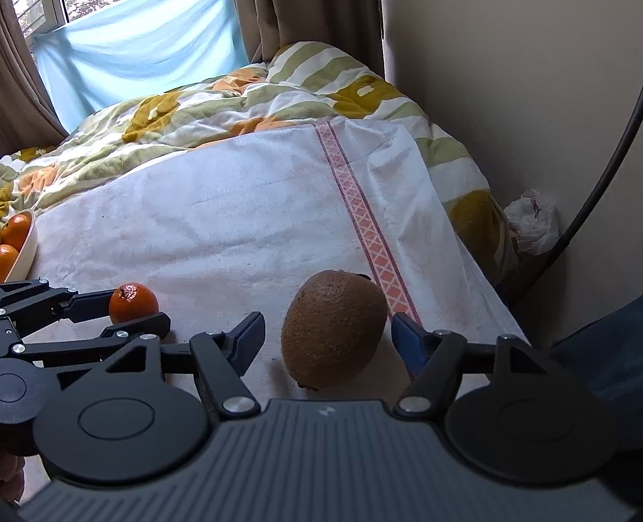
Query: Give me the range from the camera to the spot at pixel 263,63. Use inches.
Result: Approximately 43 inches.
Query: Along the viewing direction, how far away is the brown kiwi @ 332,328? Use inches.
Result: Approximately 5 inches.
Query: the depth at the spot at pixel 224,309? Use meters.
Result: Approximately 0.19 meters.
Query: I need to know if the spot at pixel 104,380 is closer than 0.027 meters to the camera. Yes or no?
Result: No.
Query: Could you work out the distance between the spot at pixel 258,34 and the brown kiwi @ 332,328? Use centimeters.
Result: Approximately 130 centimeters.
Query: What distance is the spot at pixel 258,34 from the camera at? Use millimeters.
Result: Approximately 997 millimeters.
